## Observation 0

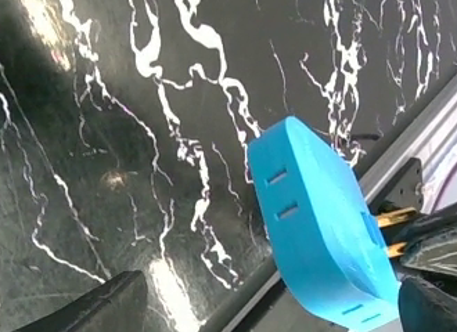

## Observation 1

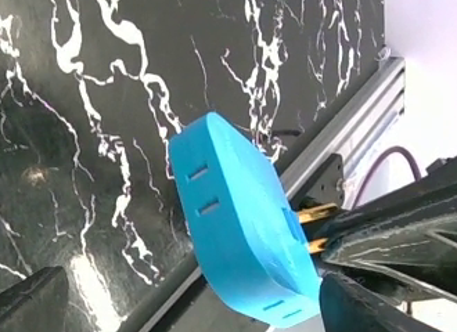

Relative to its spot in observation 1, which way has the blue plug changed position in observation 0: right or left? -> Right
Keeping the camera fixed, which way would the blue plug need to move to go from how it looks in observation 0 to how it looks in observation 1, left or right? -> Left
